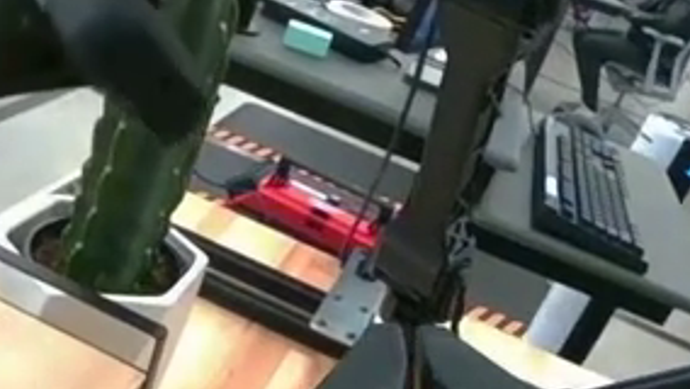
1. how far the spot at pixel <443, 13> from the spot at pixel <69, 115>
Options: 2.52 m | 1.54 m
2.52 m
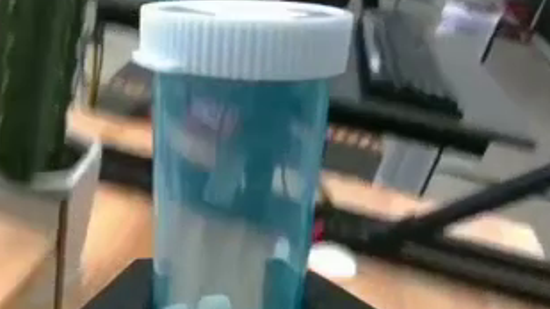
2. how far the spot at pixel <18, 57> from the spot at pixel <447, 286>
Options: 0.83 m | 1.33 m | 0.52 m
0.52 m
